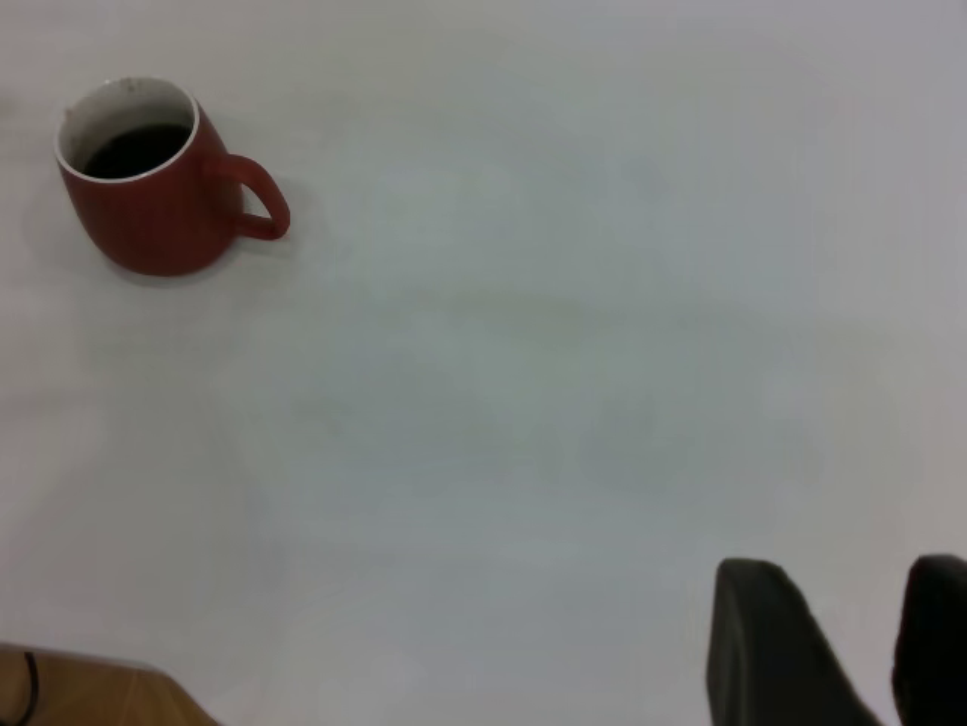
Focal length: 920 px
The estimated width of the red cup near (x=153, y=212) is 9.5 cm.
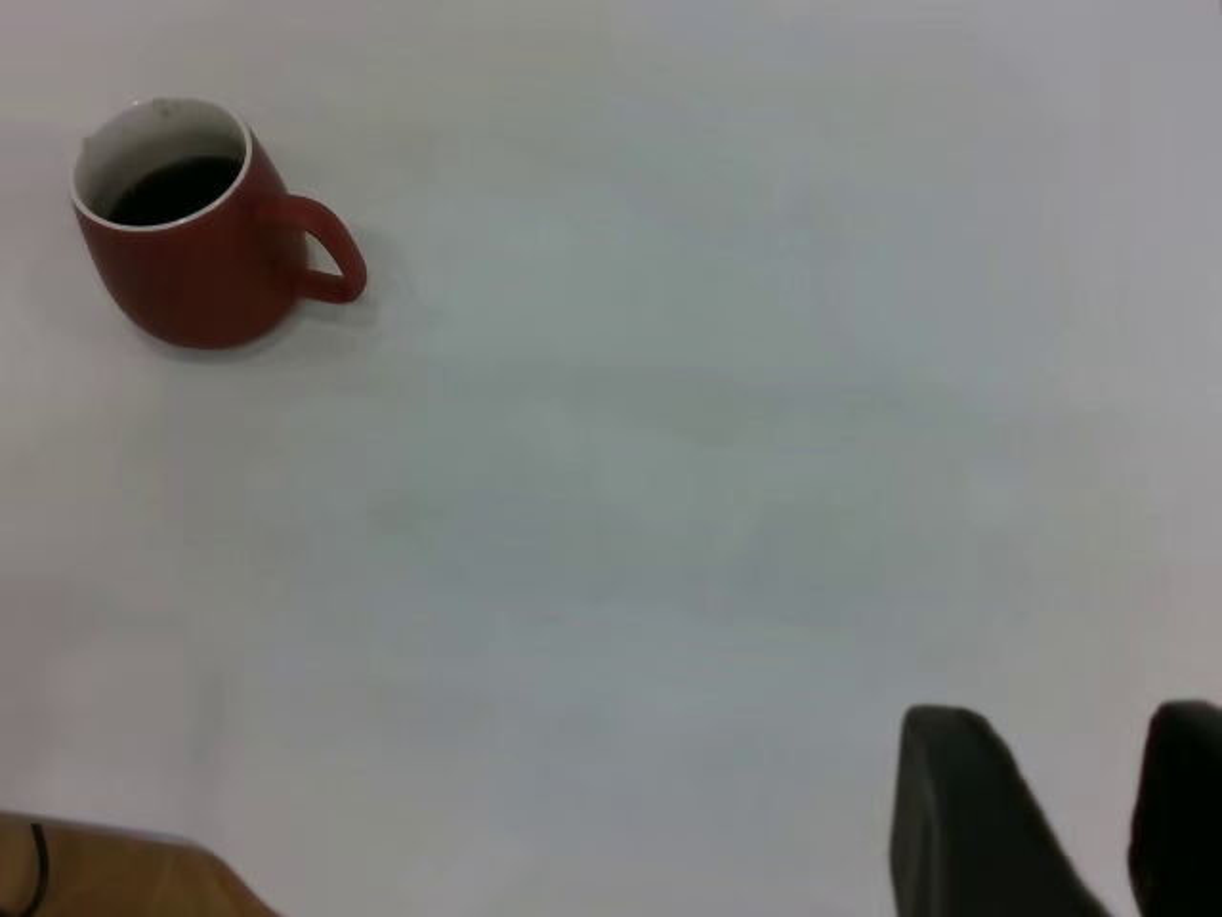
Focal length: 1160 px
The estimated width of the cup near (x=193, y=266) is 9.4 cm.
